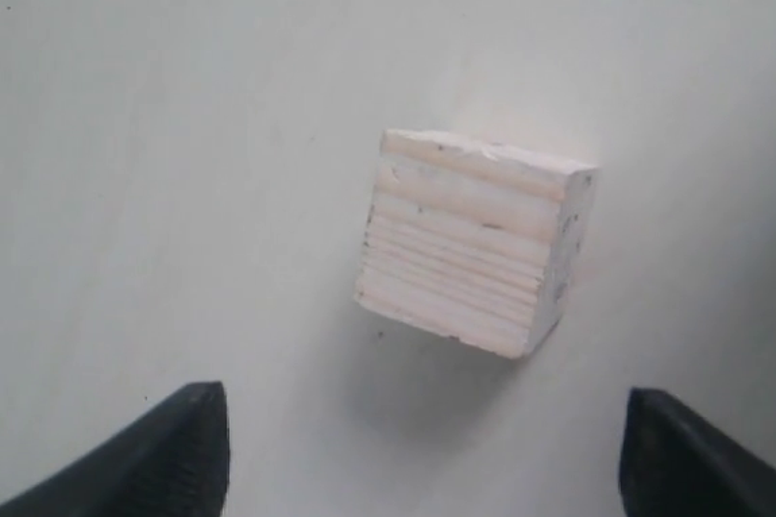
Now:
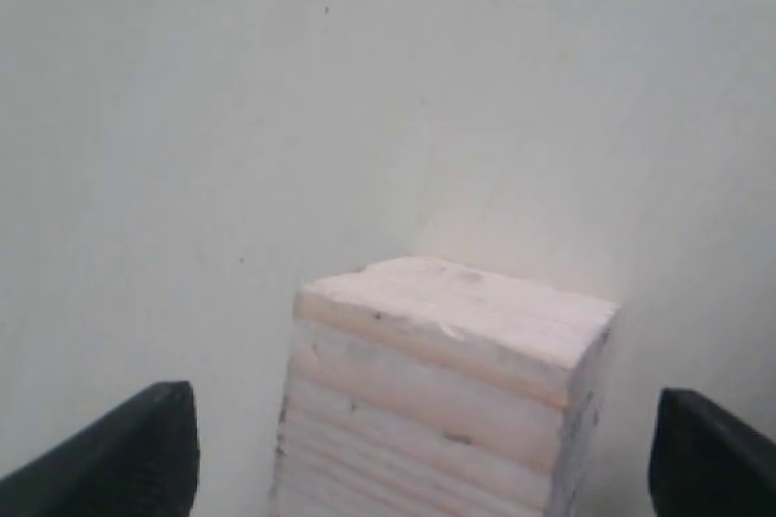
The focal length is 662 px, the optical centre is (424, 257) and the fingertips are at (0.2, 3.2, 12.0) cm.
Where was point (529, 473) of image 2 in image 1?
[536, 244]
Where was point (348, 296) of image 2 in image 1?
[418, 136]
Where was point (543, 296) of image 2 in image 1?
[547, 157]
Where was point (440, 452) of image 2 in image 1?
[478, 236]
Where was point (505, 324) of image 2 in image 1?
[524, 157]
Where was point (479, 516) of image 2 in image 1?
[502, 274]
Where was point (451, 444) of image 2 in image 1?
[486, 230]
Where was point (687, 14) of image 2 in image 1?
out of view
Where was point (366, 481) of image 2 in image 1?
[426, 259]
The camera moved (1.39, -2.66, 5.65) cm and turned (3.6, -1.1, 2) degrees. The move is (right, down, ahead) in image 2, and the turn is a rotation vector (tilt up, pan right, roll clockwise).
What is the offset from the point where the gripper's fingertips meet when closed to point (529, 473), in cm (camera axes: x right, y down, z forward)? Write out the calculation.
Same point in image 1: (536, 244)
Lens distortion: small
With the camera's turn undone = (536, 244) rotated by (-3.6, 1.1, -2) degrees = (549, 281)
Shift in y = 281 - 473 = -192 px
Pixels from centre = 281 - 257 = 24 px
Depth = (focal length * move down - pixels from centre * move ahead) / shift = (662 * (-2.66) - 24 * 5.65) / (-192) = (-1760.92 - 135.6) / (-192) = -1896.52 / (-192) = 9.9 cm
Right of the camera = (x - centre x) * depth / focal length = (529 - 424) * 9.9 / 662 = 1.6 cm
Down from the camera = (y - centre y) * depth / focal length = (473 - 257) * 9.9 / 662 = 3.2 cm
From the fingertips = (right, down, depth) - fingertips = (1.6, 3.2, 9.9) - (0.2, 3.2, 12.0) = (1.4, 0.0, -2.1) cm
Between the fingers? yes
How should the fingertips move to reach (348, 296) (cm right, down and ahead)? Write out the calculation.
Same point in image 1: (418, 136)
Lens distortion: small
With the camera's turn undone = (418, 136) rotated by (-3.6, 1.1, -2) degrees = (427, 179)
Shift in y = 179 - 296 = -117 px
Pixels from centre = 179 - 257 = -78 px
Depth = (focal length * move down - pixels from centre * move ahead) / shift = (662 * (-2.66) - (-78) * 5.65) / (-117) = (-1760.92 - (-440.7)) / (-117) = -1320.22 / (-117) = 11.3 cm
Right of the camera = (x - centre x) * depth / focal length = (348 - 424) * 11.3 / 662 = -1.3 cm
Down from the camera = (y - centre y) * depth / focal length = (296 - 257) * 11.3 / 662 = 0.7 cm
From the fingertips = (right, down, depth) - fingertips = (-1.3, 0.7, 11.3) - (0.2, 3.2, 12.0) = (-1.5, -2.5, -0.7) cm
Between the fingers? no
